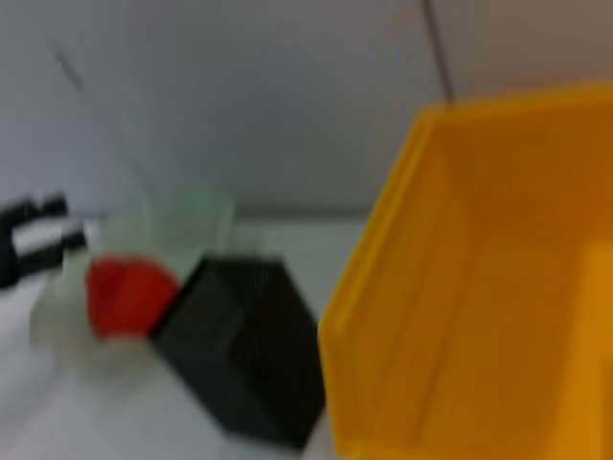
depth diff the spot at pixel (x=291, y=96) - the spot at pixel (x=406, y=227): 15.5 cm
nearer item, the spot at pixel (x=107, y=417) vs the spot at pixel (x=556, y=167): the spot at pixel (x=556, y=167)
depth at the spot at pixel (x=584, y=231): 40.2 cm
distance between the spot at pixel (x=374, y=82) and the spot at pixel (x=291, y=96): 8.3 cm
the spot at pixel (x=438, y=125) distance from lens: 39.8 cm
